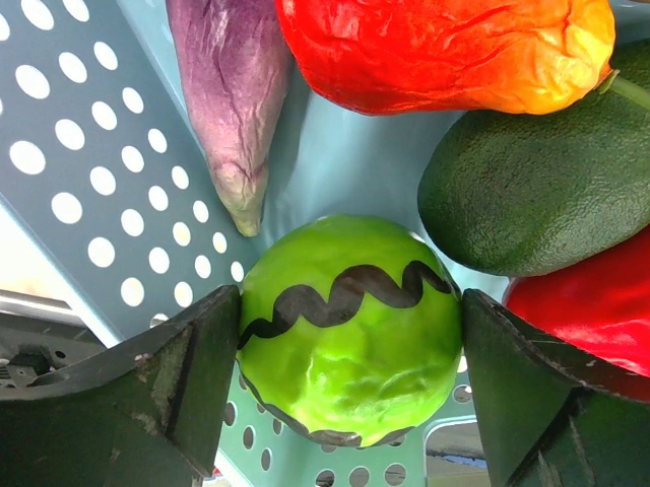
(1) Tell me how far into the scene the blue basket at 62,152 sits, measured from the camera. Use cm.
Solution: I'd estimate 12.2 centimeters.
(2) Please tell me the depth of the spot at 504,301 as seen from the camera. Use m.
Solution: That's 0.158 meters.
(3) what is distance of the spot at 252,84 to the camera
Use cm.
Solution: Approximately 12.5 centimeters.
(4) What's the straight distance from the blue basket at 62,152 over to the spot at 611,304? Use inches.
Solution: It's about 6.3 inches.
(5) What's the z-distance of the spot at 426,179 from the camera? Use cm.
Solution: About 14.2 centimeters.
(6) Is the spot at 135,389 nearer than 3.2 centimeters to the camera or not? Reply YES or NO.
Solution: NO
